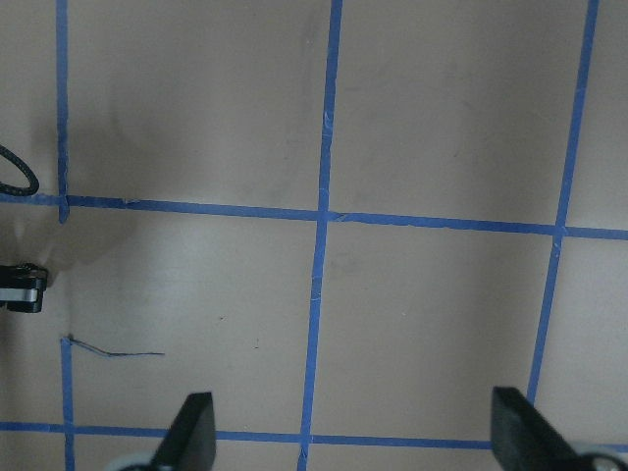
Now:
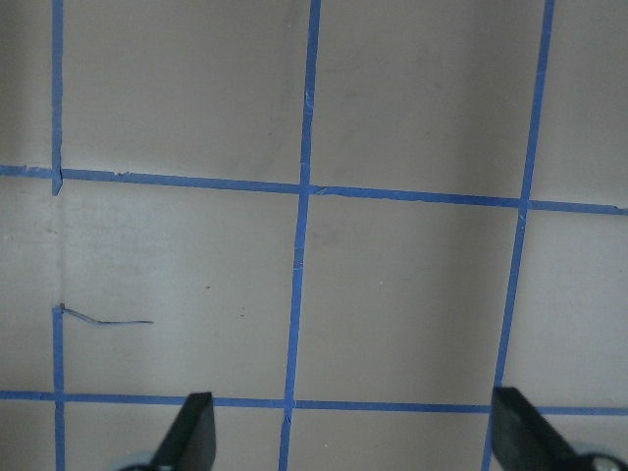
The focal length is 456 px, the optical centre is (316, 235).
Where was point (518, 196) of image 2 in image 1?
[553, 223]
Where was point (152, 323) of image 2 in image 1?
[163, 355]
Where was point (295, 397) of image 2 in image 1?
[312, 432]
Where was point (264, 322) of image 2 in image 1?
[280, 354]
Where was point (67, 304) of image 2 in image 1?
[75, 335]
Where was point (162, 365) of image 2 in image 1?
[174, 398]
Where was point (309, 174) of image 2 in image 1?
[328, 199]
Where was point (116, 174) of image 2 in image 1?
[125, 201]
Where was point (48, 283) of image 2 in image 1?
[56, 313]
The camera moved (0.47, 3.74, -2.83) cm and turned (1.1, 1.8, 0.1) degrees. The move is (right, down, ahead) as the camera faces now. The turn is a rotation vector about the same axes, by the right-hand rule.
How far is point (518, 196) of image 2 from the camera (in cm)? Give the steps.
Same point in image 1: (553, 223)
Lens distortion: small
With the camera's turn undone = (553, 223) rotated by (-1.1, -1.8, -0.1) degrees = (535, 231)
Disparity in y = 231 - 196 = 35 px
Pixels from centre = 231 - 235 = -4 px
Depth = (focal length * move down - pixels from centre * move ahead) / disparity = (456 * 3.74 - (-4) * (-2.83)) / 35 = (1705.44 - 11.32) / 35 = 1694.12 / 35 = 48.4 cm
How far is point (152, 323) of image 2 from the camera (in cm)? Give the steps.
Same point in image 1: (163, 355)
Lens distortion: small
With the camera's turn undone = (163, 355) rotated by (-1.1, -1.8, -0.1) degrees = (146, 366)
Disparity in y = 366 - 323 = 43 px
Pixels from centre = 366 - 235 = 131 px
Depth = (focal length * move down - pixels from centre * move ahead) / disparity = (456 * 3.74 - 131 * (-2.83)) / 43 = (1705.44 - (-370.73)) / 43 = 2076.17 / 43 = 48.3 cm
